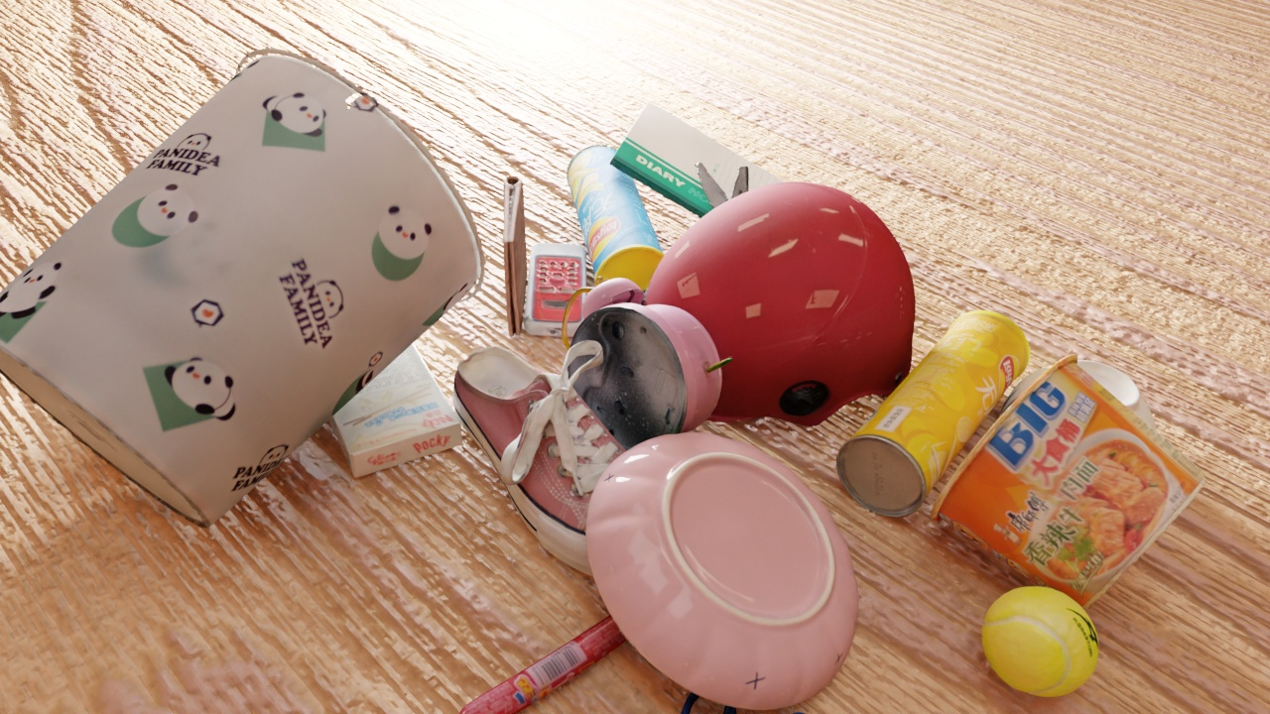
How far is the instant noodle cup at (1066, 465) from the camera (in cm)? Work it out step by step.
Edges: (1131, 410), (1002, 557)
True size across the line of sight ~ 13.2 cm
Size in pixels = sqrt((1131 - 1002)**2 + (557 - 410)**2) = 196 px
Focal length ~ 910 px
Distance from the camera = focal length * true size / size in pixels = 910 * 13.2 / 196 = 61.3 cm
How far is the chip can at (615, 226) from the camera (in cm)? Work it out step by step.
Edges: (603, 145), (641, 289)
True size across the line of sight ~ 14.7 cm
Size in pixels = sqrt((641 - 603)**2 + (289 - 145)**2) = 149 px
Distance from the camera = focal length * true size / size in pixels = 910 * 14.7 / 149 = 89.8 cm
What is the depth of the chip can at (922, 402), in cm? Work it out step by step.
Edges: (1003, 315), (859, 504)
True size across the line of sight ~ 18.8 cm
Size in pixels = sqrt((1003 - 859)**2 + (504 - 315)**2) = 238 px
Distance from the camera = focal length * true size / size in pixels = 910 * 18.8 / 238 = 71.9 cm
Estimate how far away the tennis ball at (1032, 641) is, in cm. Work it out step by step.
Edges: (981, 641), (1098, 641)
True size across the line of sight ~ 7.1 cm
Size in pixels = 1098 - 981 = 117 px
Distance from the camera = focal length * true size / size in pixels = 910 * 7.1 / 117 = 55.2 cm
